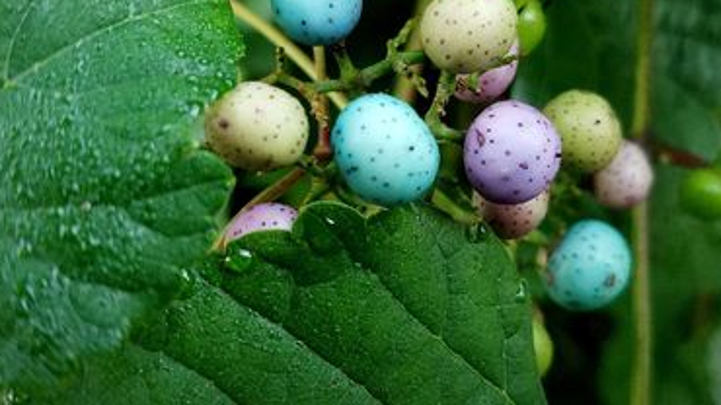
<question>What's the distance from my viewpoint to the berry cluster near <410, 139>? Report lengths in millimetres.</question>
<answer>about 148 millimetres</answer>
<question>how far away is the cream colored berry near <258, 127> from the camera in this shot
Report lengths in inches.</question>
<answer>about 5.9 inches</answer>
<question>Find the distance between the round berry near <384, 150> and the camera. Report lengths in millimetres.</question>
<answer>about 147 millimetres</answer>
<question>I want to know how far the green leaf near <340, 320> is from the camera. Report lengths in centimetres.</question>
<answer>about 15.3 centimetres</answer>
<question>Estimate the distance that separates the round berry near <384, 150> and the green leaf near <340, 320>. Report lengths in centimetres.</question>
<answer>about 1.5 centimetres</answer>
